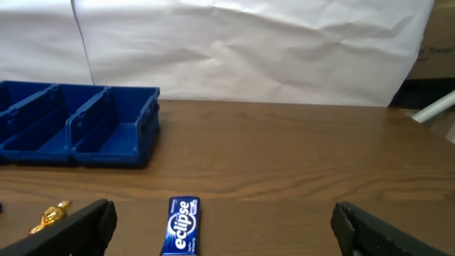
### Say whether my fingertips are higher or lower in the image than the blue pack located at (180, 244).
Higher

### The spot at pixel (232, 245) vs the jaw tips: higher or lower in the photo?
Lower

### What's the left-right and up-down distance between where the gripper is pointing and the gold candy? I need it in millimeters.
Left 206mm, then down 143mm

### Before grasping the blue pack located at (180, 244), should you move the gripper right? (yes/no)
No

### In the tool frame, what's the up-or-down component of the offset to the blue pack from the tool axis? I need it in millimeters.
Down 145mm

